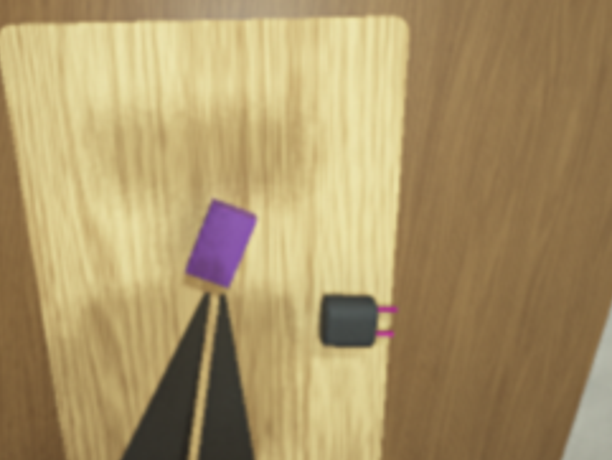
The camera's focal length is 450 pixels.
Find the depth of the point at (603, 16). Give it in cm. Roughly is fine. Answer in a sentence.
The point at (603, 16) is at a depth of 30 cm.

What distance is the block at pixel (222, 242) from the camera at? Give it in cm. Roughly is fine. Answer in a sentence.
The camera is separated from the block at pixel (222, 242) by 28 cm.

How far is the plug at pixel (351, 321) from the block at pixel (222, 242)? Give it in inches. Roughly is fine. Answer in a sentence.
The distance from the plug at pixel (351, 321) to the block at pixel (222, 242) is 4 in.

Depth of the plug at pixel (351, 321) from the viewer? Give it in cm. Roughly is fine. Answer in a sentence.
From the lens, the plug at pixel (351, 321) is about 31 cm away.

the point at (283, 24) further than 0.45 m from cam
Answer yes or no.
no

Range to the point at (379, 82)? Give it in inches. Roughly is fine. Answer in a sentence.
Looking through the camera, the point at (379, 82) is about 11 in away.

